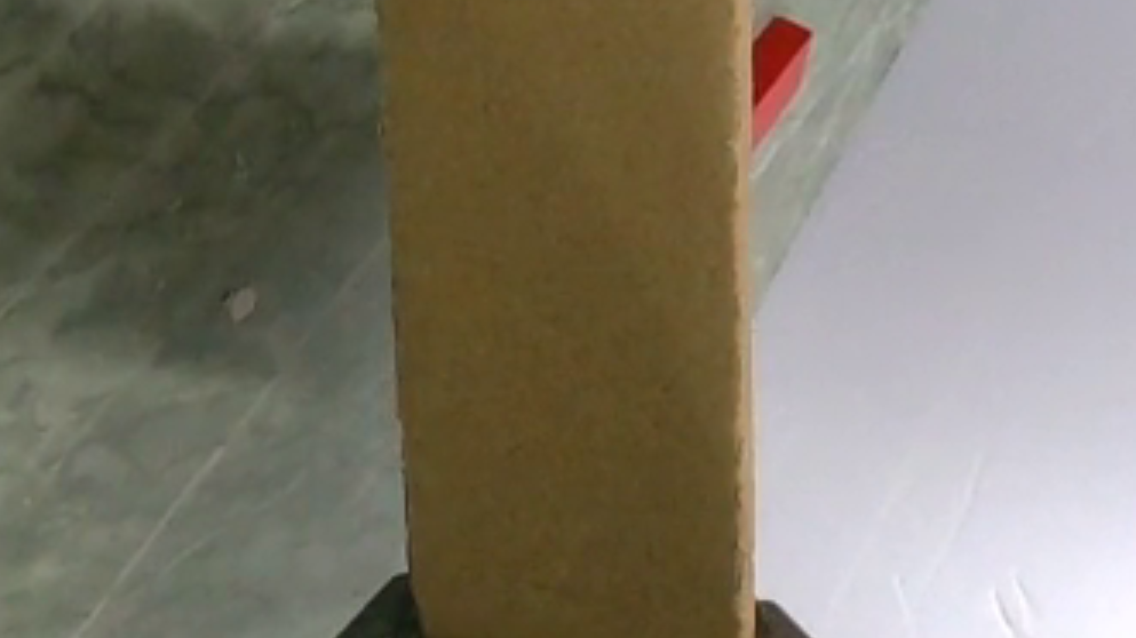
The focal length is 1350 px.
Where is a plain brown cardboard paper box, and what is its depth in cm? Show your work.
Pixel: (561, 63)
Edge pixels: (420, 597), (749, 590)
Size in the image = √((749 - 420)² + (597 - 590)²) = 329 px
Actual size ≈ 2.9 cm
Depth = focal length × actual size / size in the image = 1350 × 2.9 / 329 = 11.9 cm
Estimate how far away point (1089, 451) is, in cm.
71.1
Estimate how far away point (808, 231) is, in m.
0.75
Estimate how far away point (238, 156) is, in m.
0.21
